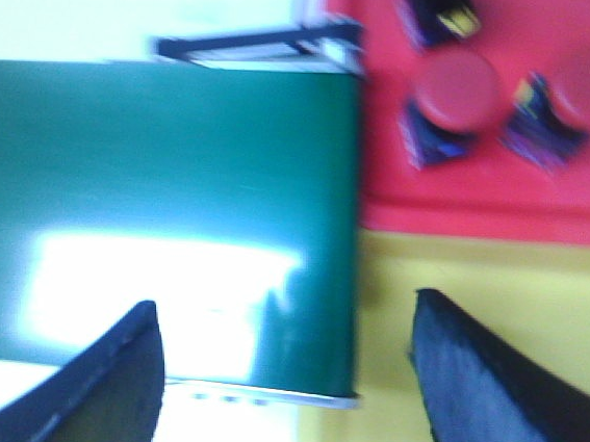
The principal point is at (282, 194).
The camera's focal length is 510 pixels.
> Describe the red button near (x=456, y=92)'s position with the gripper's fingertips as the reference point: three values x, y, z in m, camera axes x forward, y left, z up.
(0.119, -0.076, 0.079)
